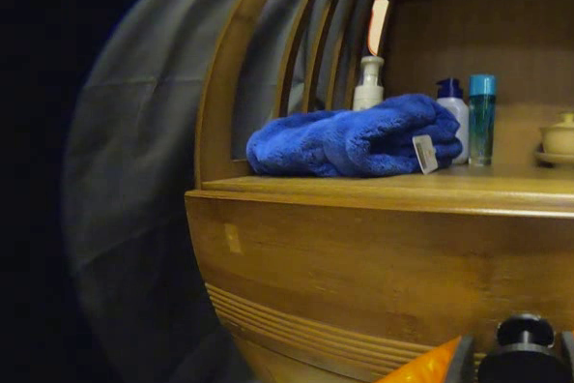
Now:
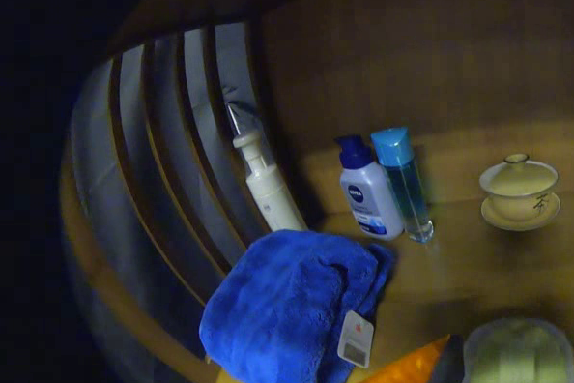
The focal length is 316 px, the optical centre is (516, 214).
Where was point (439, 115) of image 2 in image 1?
[512, 93]
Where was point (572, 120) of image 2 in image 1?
out of view
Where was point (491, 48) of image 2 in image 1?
[556, 54]
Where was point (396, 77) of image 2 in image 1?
[488, 63]
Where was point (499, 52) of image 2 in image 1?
[561, 58]
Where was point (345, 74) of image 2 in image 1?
[451, 55]
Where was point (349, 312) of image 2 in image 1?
[427, 134]
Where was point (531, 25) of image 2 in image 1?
out of view
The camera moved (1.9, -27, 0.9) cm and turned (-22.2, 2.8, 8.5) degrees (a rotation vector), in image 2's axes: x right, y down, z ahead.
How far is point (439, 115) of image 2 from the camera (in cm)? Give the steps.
Same point in image 1: (512, 93)
Lens distortion: too large to triangulate
Estimated depth ~ 37.6 cm
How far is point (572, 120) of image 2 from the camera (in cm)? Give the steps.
Same point in image 1: out of view, so can't triangulate
Estimated depth ~ 38.8 cm
